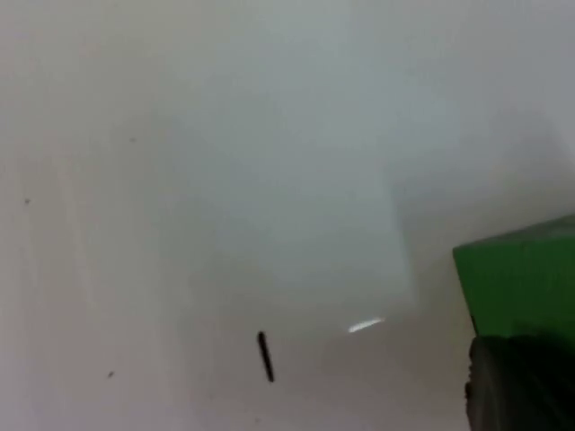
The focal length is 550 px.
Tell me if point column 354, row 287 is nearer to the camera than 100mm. No
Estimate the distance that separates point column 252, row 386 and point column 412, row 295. Around 49mm
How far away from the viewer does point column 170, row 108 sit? Around 145mm
